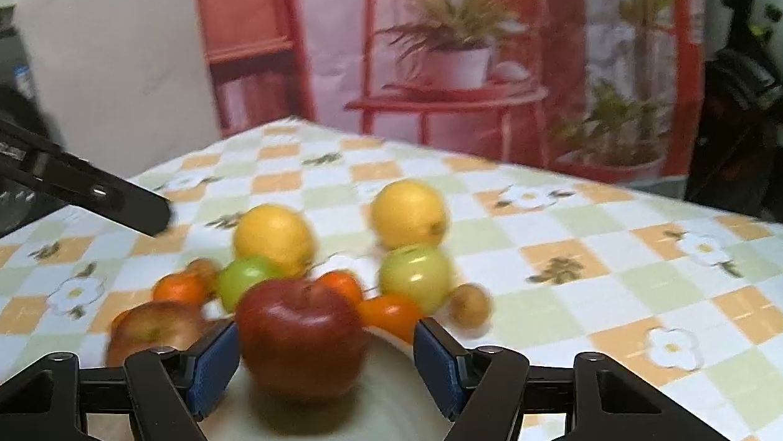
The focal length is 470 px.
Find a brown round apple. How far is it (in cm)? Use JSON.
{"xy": [304, 341], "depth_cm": 20.2}
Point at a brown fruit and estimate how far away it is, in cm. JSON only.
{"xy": [173, 324], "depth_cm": 21.3}
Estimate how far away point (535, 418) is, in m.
0.19
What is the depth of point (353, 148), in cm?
61.0
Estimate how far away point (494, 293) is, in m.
0.30
